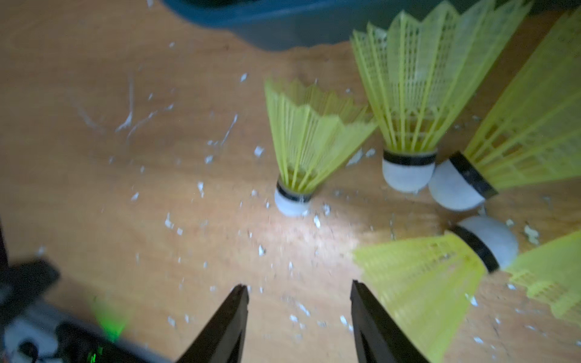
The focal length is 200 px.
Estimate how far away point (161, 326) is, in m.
0.230
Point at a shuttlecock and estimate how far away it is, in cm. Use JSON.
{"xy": [424, 63], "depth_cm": 8.6}
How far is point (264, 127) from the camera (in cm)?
15.2
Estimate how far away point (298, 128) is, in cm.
10.3
